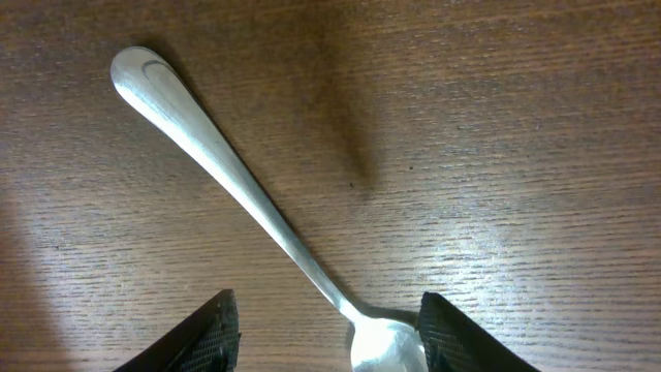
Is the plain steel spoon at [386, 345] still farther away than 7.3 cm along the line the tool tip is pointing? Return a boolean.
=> false
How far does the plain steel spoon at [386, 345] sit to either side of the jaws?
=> 2.6 cm right
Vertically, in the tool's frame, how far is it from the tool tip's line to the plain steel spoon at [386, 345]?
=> 5.3 cm down
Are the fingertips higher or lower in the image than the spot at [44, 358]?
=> higher
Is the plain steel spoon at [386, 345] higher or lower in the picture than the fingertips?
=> lower
